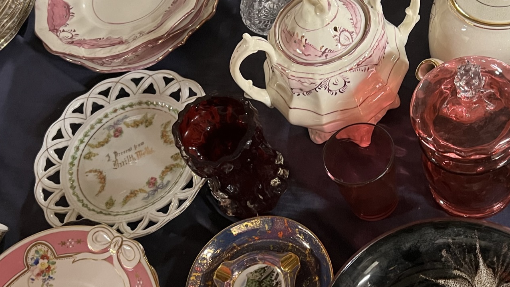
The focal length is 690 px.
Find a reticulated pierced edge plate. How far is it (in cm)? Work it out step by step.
Position in the image: (74, 126)
Edge pixels: (51, 224), (172, 72)
Apparent size = sqrt((172 - 51)**2 + (224 - 72)**2) = 194 px
Physical size ~ 20.1 cm
Distance from the camera = focal length * physical size / apparent size = 690 * 20.1 / 194 = 71.5 cm
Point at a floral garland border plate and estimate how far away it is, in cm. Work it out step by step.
Position in the image: (95, 133)
Edge pixels: (59, 224), (180, 77)
Apparent size = sqrt((180 - 59)**2 + (224 - 77)**2) = 190 px
Physical size ~ 19.5 cm
Distance from the camera = focal length * physical size / apparent size = 690 * 19.5 / 190 = 70.8 cm
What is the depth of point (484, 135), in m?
0.526
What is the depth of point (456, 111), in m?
0.538
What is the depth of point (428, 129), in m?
0.536
